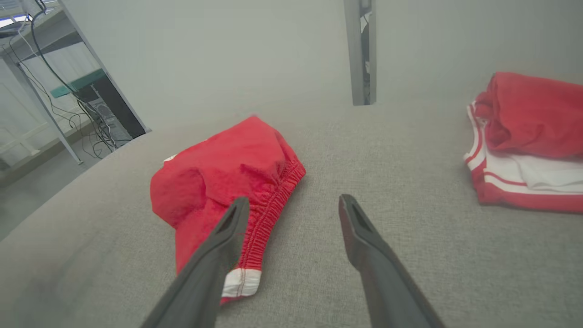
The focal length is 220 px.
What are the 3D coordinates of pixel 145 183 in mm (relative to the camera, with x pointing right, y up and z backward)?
(-232, -2, -356)

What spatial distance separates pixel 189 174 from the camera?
0.200m

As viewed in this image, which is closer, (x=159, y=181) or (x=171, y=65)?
(x=159, y=181)

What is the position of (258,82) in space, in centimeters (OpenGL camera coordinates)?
(-10.8, 32.8, -73.4)

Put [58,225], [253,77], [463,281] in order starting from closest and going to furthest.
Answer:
[463,281] → [58,225] → [253,77]

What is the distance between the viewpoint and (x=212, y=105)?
33.46 inches

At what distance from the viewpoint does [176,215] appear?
0.214 meters

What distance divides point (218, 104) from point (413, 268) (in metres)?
0.846

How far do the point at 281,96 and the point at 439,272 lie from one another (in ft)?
2.284

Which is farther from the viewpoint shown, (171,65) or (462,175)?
(171,65)

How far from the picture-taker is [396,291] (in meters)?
0.063

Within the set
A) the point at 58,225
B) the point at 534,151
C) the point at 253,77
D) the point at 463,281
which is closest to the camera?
the point at 463,281

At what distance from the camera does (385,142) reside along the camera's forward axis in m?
0.284

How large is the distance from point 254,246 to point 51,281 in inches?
11.17

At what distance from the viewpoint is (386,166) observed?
9.71 inches

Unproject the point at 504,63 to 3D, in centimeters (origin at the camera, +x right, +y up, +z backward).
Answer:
(50.8, 28.2, -50.8)

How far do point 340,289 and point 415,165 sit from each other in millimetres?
153

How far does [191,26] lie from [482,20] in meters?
0.763

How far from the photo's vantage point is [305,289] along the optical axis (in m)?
0.174

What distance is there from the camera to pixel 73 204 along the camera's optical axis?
1.239 ft

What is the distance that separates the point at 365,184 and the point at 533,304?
0.147m

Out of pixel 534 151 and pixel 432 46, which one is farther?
pixel 432 46

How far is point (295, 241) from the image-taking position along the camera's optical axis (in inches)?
8.07
